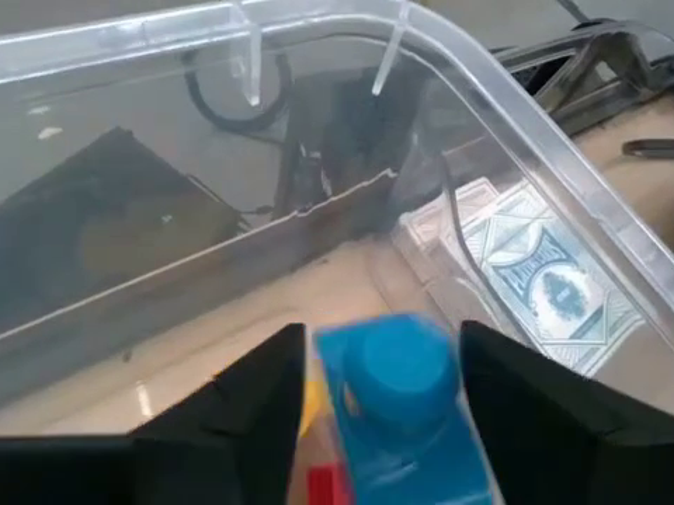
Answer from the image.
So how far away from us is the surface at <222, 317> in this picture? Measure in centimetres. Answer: 21.7
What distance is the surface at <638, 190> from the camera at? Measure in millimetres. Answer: 317
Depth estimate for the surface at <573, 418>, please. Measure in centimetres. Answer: 6.1
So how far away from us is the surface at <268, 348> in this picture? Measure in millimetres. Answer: 89
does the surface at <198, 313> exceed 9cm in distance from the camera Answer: yep
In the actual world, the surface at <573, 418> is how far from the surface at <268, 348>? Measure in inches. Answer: 2.1
